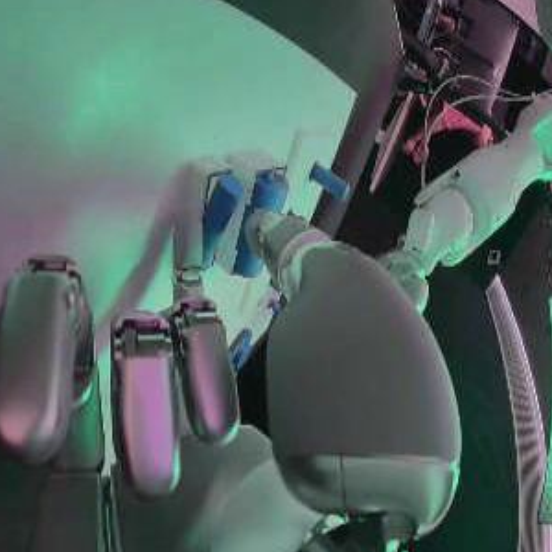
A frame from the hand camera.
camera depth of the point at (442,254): 33.5 cm
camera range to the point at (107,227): 8.8 cm
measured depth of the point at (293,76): 15.5 cm
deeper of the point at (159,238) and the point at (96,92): The point at (159,238)
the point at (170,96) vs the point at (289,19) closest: The point at (170,96)
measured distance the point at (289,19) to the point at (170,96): 9.3 cm
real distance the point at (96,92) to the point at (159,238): 6.9 cm
